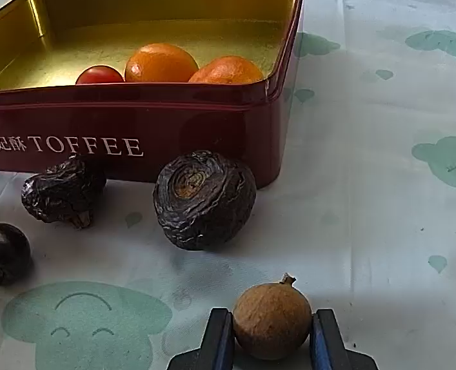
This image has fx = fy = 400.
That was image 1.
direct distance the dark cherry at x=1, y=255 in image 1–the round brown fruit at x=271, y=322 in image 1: 0.106 m.
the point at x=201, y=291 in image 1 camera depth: 0.139 m.
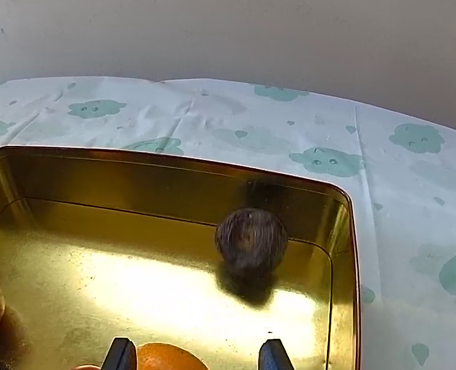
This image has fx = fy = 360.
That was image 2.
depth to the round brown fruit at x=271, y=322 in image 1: 0.105 m.
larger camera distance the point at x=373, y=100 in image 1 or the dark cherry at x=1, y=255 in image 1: The point at x=373, y=100 in image 1.
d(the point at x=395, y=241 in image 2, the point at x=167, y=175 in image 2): 0.158 m.
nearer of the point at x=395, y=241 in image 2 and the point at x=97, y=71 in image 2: The point at x=395, y=241 in image 2.
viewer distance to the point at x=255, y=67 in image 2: 0.521 m.
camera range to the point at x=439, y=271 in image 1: 0.133 m.
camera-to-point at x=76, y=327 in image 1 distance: 0.131 m.
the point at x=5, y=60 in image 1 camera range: 0.286 m.
